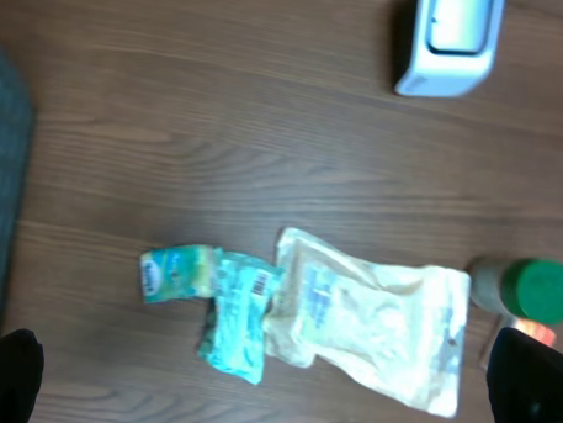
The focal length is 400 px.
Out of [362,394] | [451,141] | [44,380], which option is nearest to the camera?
[44,380]

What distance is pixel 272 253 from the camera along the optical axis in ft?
1.492

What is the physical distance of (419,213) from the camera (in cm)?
49.0

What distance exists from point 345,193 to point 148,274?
239mm

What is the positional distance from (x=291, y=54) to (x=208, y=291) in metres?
0.288

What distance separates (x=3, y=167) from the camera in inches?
13.57

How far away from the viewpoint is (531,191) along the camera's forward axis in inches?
20.42

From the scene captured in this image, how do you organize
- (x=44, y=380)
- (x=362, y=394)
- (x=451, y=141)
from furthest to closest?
(x=451, y=141) > (x=362, y=394) > (x=44, y=380)

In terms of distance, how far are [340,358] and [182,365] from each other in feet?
0.560

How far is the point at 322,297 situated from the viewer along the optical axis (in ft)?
1.413

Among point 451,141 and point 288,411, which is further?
point 451,141

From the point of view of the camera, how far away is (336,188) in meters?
0.473

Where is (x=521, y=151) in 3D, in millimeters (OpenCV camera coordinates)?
(299, -75, 520)

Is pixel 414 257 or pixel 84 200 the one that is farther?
pixel 414 257

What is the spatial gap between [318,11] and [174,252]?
33.0 cm

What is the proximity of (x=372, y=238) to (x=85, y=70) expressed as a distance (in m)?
0.378

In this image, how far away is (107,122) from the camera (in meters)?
0.430

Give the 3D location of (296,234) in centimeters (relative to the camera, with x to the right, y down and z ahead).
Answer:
(1.6, 2.6, 45.2)

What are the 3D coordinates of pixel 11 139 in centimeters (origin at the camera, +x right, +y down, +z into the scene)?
(-25.4, -6.7, 35.6)

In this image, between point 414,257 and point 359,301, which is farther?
point 414,257

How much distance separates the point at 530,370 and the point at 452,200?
1.461ft

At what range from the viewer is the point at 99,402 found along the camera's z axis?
41.3cm

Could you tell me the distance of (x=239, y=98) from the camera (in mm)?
459
